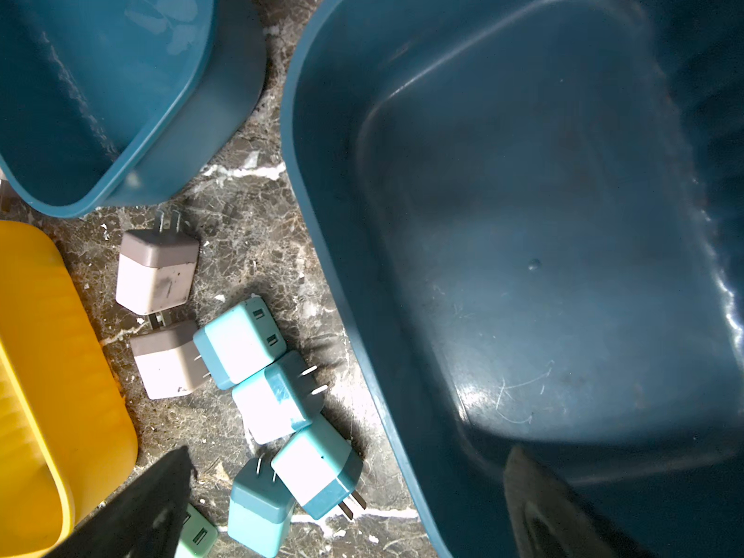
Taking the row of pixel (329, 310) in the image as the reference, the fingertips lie below it.
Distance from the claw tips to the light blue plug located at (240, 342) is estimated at 11.9 cm.
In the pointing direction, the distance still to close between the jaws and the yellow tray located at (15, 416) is 15.2 cm.
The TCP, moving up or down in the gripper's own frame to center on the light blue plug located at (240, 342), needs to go 3.0 cm down.
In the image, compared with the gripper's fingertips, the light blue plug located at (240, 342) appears higher.
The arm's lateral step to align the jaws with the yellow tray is 31.8 cm left.
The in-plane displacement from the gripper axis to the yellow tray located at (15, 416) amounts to 31.8 cm left and 15.5 cm down.
